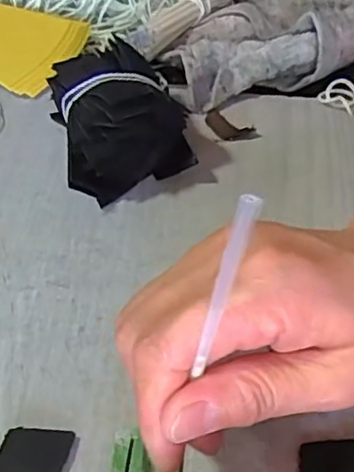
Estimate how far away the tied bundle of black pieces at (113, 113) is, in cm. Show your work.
Endpoints: (83, 54), (141, 183)
Real size ~ 8.1 cm
Size in pixels = sqrt((141 - 83)**2 + (183 - 54)**2) = 141 px
Focal length ~ 590 px
Depth = focal length * real size / size in pixels = 590 * 8.1 / 141 = 33.9 cm
